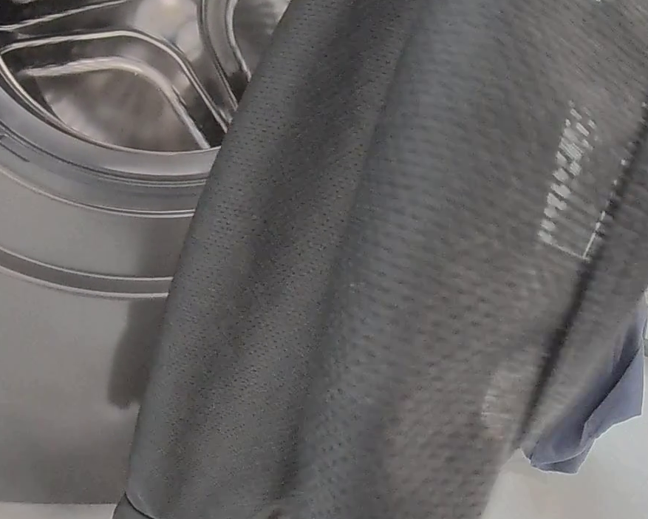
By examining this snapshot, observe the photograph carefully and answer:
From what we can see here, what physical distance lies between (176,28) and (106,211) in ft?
1.102

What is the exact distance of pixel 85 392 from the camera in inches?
9.73

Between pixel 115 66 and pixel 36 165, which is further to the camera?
pixel 115 66

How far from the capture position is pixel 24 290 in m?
0.208

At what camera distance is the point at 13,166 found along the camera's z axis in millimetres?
191

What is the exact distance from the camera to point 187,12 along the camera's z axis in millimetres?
427

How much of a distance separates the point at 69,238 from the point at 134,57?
0.325 metres

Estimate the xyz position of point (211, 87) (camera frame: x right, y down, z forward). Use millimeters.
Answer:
(-148, -226, 477)

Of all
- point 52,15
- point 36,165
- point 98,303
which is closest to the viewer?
point 36,165

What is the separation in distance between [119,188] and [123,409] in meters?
0.165

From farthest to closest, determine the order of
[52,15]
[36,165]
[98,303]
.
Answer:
[52,15], [98,303], [36,165]

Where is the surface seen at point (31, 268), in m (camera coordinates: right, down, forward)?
(-0.183, 0.002, 0.208)

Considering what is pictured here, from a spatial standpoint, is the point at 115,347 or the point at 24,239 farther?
the point at 115,347

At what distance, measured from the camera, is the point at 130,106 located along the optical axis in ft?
1.473

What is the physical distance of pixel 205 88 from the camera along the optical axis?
474 millimetres

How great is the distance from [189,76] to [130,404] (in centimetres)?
39.5

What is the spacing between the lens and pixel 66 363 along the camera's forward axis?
235 millimetres

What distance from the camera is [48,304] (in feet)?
0.714

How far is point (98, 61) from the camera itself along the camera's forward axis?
41.2 centimetres

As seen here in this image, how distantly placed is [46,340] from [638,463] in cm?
105.8

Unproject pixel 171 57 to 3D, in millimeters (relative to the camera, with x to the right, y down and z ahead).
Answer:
(-193, -256, 442)

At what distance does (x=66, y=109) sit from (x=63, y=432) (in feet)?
1.230
